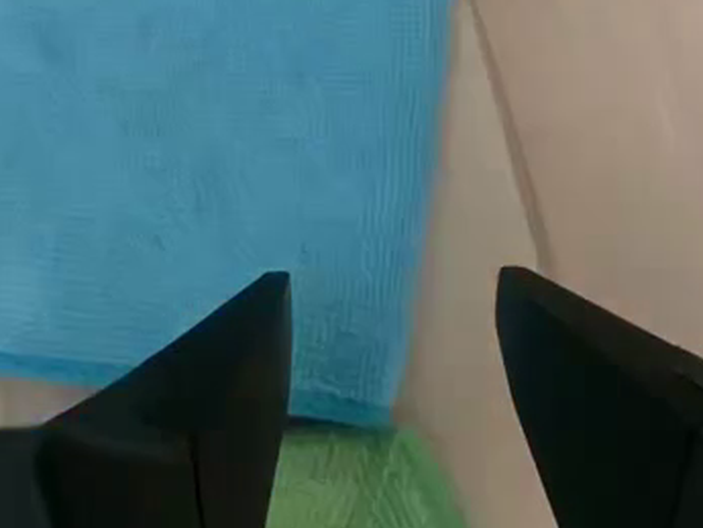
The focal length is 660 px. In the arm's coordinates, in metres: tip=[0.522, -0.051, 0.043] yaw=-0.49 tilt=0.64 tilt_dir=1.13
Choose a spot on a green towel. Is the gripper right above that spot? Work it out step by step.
Green towel: pixel (365, 484)
Where the gripper would land: (383, 320)
Error right in the image: about -0.005 m
Error up in the image: about -0.033 m
Image right, in the arm's axes = (cos(yaw), sin(yaw)) = (cos(-0.49), sin(-0.49)) = (0.882, -0.471)
Image up, in the arm's axes = (-sin(yaw), cos(yaw)) = (0.471, 0.882)
Move = error right * image right + error up * image up = -0.005 * (0.882, -0.471) + (-0.033) * (0.471, 0.882) = (-0.020, -0.027) m
New position = tip + move = (0.522, -0.051) + (-0.020, -0.027) = (0.502, -0.078) m
Distance to move = sqrt((-0.020)^2 + (-0.027)^2) = 0.034 m
Lined up (within 0.02 m)? 0.034 >= 0.02, so no
